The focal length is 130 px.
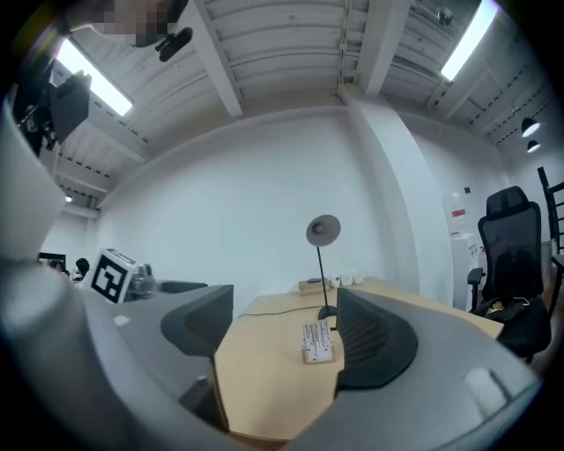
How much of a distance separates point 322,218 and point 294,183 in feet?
2.557

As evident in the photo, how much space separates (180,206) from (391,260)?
2.209 metres

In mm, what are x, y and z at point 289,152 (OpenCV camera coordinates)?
(61, -719, 1232)

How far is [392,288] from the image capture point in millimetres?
628

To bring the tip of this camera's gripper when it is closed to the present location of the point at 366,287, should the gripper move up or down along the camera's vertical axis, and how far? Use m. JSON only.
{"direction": "down", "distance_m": 0.373}

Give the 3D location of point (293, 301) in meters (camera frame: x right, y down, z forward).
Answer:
(0.070, 0.511, 0.814)

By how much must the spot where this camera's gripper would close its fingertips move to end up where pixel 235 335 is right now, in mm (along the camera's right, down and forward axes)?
(-208, 446, 376)

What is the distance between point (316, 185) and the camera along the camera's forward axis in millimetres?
1152

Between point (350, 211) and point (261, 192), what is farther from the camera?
point (261, 192)

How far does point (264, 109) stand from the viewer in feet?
4.128

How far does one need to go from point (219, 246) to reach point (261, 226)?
1.417 ft

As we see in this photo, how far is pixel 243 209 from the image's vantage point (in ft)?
3.880

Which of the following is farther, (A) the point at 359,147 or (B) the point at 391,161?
(A) the point at 359,147

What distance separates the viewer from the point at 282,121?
1313 mm

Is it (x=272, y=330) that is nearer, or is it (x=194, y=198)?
(x=272, y=330)

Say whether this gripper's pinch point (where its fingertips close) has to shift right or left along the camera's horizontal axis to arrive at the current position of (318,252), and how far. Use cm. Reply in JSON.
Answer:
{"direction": "right", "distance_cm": 18.8}

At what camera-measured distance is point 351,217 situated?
3.540 ft

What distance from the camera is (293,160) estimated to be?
1213 millimetres

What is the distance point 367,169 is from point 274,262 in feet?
4.104

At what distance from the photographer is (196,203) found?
1.252 m

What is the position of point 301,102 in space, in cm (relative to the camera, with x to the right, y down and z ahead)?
(21.7, -143.7, 123.3)

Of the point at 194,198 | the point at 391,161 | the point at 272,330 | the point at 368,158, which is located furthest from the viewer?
the point at 194,198

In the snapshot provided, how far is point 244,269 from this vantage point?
1.097 m

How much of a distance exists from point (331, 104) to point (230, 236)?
72.37 inches

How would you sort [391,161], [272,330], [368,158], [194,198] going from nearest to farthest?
[272,330], [391,161], [368,158], [194,198]

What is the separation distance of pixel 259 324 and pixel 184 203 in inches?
55.29

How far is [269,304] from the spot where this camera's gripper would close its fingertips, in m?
0.871
